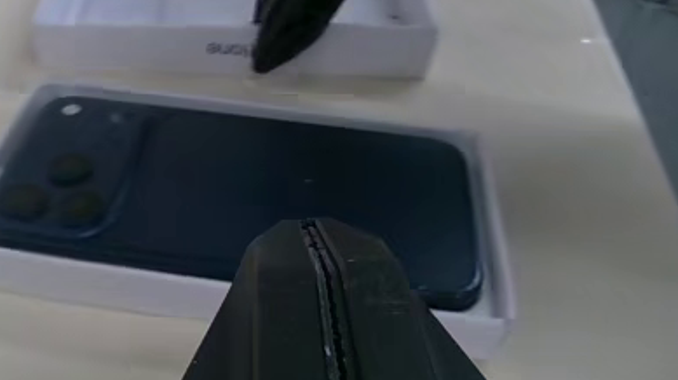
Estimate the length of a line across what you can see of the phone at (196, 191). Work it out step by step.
Real span ~ 15.7 cm
Opposite edges: (5, 167), (475, 228)
Span in the image = sqrt((475 - 5)**2 + (228 - 167)**2) = 474 px
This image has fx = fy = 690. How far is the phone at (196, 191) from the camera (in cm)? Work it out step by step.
Depth = focal length * real span / span in the image = 690 * 15.7 / 474 = 22.9 cm
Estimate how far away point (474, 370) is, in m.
0.066
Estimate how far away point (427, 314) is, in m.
0.072
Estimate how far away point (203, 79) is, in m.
0.312
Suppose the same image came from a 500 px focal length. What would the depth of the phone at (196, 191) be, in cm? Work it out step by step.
Depth = focal length * real span / span in the image = 500 * 15.7 / 474 = 16.6 cm
